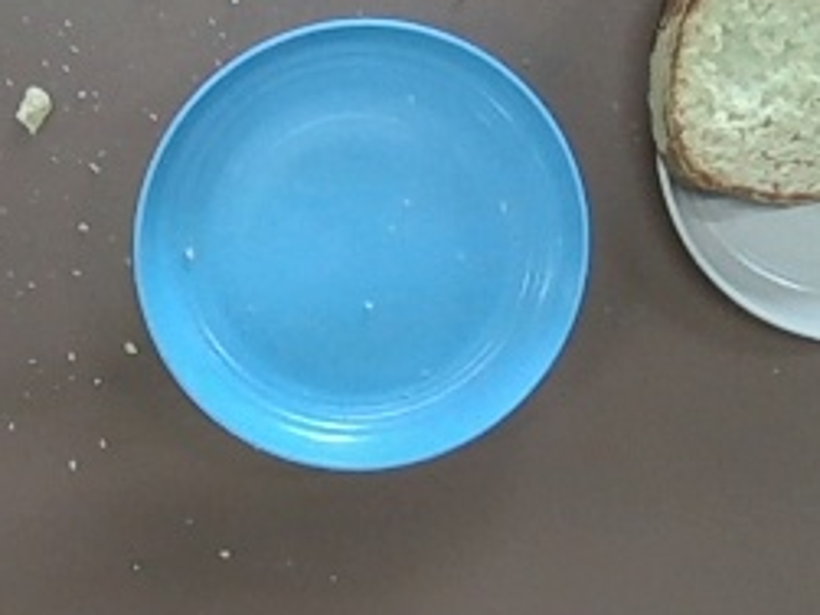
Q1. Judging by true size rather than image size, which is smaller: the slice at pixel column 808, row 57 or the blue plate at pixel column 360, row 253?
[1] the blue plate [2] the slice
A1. [2]

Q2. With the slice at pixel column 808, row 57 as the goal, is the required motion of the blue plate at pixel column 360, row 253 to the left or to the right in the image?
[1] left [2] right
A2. [2]

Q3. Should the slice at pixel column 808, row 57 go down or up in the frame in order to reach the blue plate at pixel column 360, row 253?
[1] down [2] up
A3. [1]

